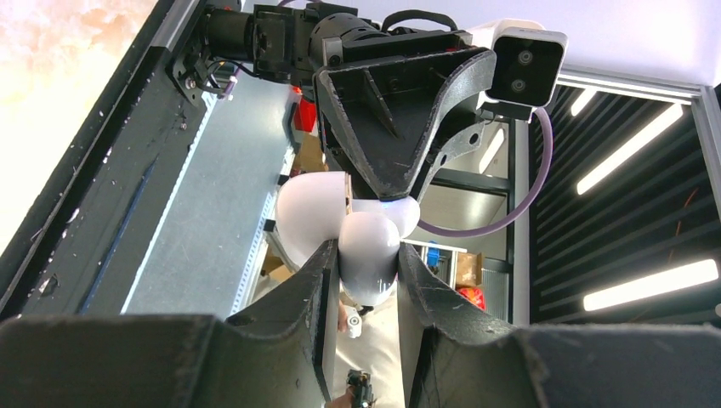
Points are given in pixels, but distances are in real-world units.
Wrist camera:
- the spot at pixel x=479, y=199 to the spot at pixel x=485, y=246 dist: 710 mm.
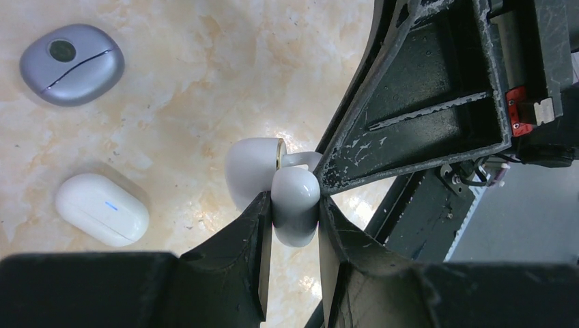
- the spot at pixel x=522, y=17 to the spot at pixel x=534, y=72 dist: 21 mm.
